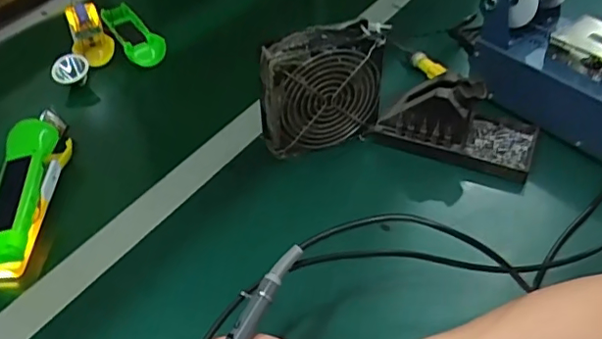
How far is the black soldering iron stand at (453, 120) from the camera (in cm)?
56.7
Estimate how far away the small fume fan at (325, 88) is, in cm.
57.0
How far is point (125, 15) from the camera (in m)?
0.78
